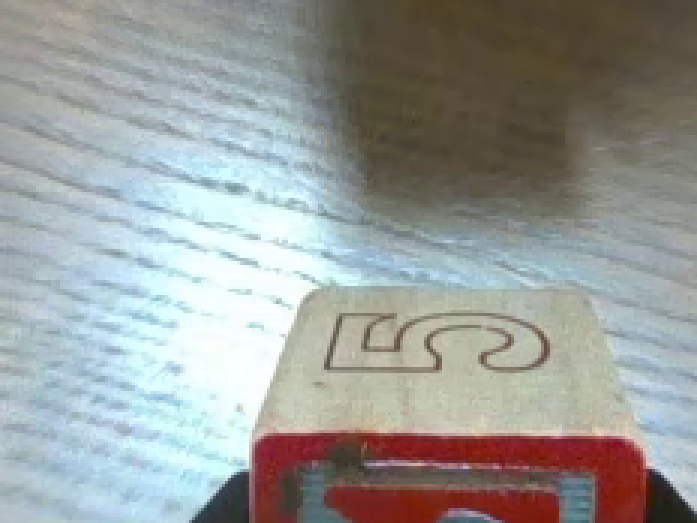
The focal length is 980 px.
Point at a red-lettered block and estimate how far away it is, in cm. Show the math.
Pixel: (452, 473)
Opposite edges: (253, 506), (644, 506)
Size in pixels = 644 − 253 = 391 px
Real size ≈ 3.0 cm
Distance = focal length × real size / size in pixels = 980 × 3.0 / 391 = 7.5 cm
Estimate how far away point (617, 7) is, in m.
0.129
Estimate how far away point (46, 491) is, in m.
0.151
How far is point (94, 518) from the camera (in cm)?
15.2
